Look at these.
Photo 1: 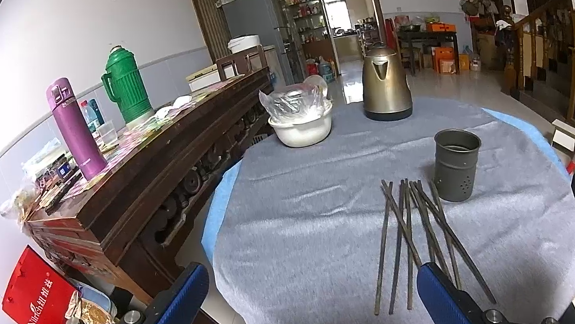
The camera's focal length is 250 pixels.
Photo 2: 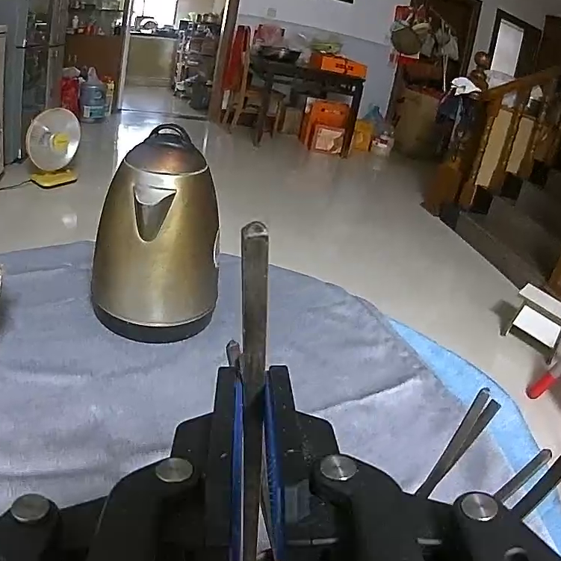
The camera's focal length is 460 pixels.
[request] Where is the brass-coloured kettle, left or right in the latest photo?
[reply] left
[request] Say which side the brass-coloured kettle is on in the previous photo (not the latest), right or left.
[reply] right
